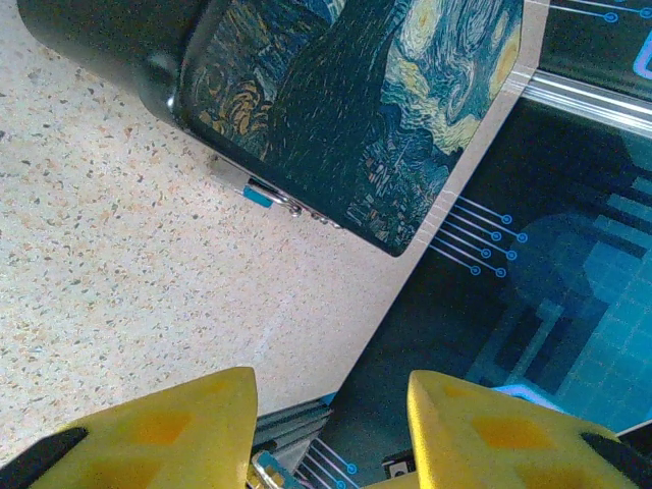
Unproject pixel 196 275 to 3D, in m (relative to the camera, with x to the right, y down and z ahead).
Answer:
(-0.085, 0.021, 0.259)

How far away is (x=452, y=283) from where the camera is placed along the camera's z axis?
2.410 ft

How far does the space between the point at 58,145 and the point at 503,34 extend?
24.8 cm

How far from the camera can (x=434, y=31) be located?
173mm

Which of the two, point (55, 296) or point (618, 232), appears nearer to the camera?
point (55, 296)

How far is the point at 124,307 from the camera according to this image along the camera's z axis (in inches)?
8.79

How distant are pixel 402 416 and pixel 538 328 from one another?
0.922 ft

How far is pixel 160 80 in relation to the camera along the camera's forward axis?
9.0 cm

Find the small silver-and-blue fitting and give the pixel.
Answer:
[267,196]

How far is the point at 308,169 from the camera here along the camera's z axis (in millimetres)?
147

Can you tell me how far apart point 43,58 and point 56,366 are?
0.152 meters

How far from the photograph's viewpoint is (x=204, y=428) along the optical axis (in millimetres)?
64

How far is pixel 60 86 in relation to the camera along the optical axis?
146 millimetres

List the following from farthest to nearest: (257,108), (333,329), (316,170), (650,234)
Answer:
(650,234), (333,329), (316,170), (257,108)

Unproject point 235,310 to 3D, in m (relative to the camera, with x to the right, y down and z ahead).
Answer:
(-0.072, 0.053, 0.318)

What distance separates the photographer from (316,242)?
0.371 m

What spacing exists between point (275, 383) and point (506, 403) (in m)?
0.424

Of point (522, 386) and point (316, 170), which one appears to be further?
point (522, 386)
